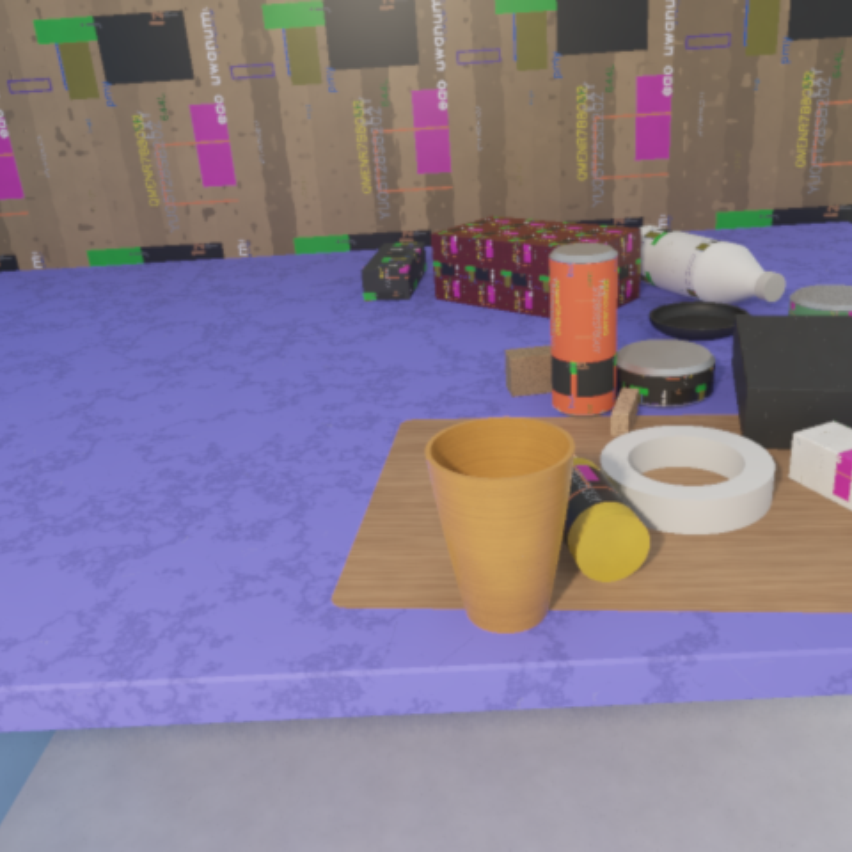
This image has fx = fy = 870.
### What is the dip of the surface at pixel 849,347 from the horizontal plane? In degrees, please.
Around 0 deg.

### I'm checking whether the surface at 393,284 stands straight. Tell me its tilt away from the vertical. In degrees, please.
Around 0 deg.

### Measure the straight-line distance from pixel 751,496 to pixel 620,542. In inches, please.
Around 4.1 inches.

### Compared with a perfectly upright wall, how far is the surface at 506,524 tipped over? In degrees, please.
Around 8 deg.

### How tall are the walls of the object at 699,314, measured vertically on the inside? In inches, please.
Around 0.5 inches.

